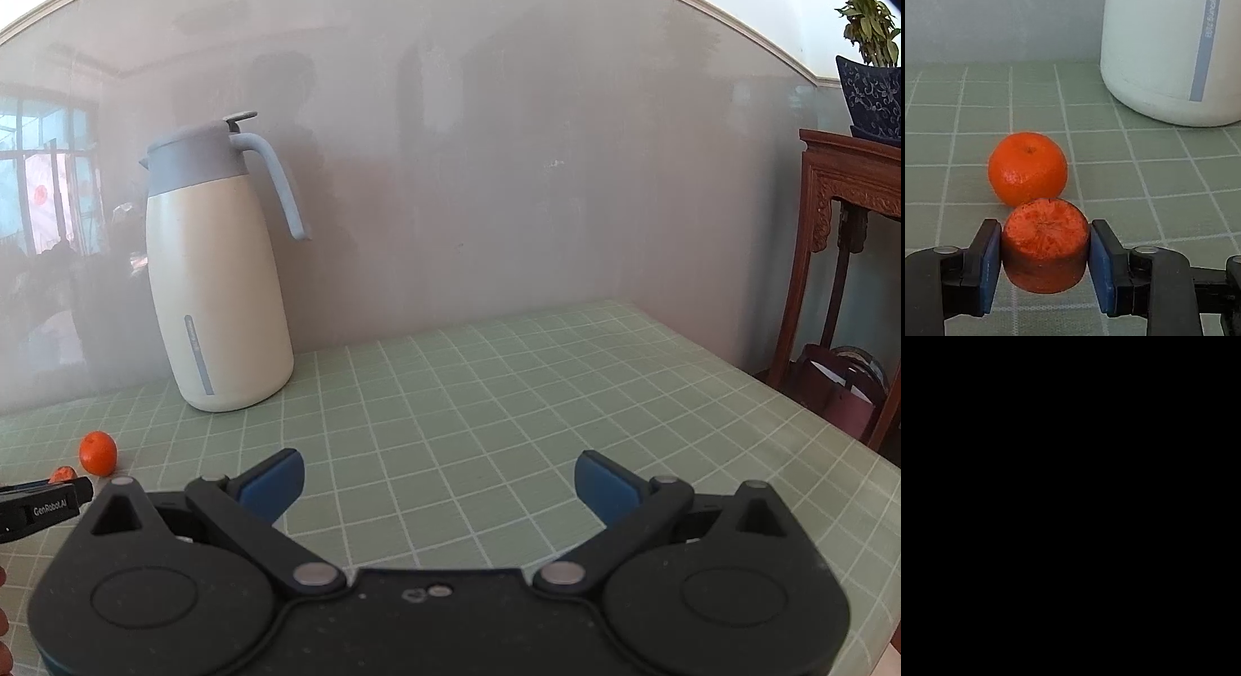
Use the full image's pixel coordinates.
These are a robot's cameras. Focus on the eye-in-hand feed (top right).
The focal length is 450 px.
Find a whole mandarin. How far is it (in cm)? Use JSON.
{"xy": [1026, 168], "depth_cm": 21.2}
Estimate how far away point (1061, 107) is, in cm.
32.1
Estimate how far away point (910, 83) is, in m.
0.35
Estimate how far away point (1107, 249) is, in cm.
11.6
